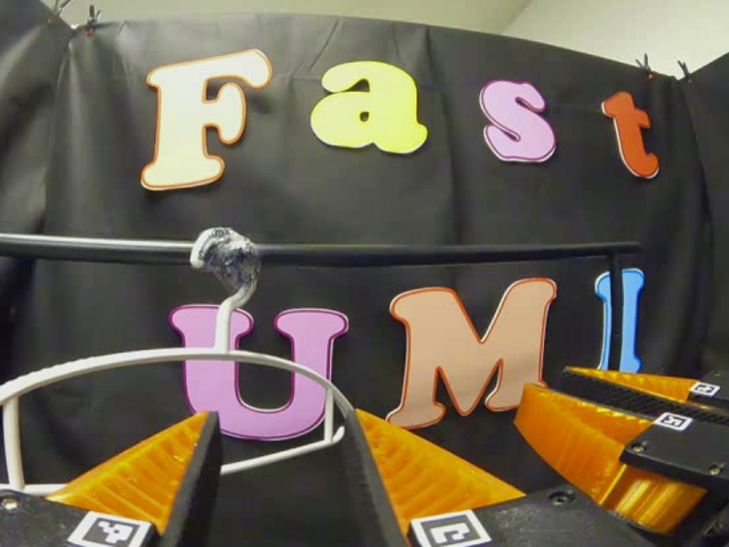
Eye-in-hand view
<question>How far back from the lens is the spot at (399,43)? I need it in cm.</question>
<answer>77.3</answer>
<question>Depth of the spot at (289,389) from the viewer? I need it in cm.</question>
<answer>67.6</answer>
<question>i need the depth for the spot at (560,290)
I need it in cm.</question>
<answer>76.2</answer>
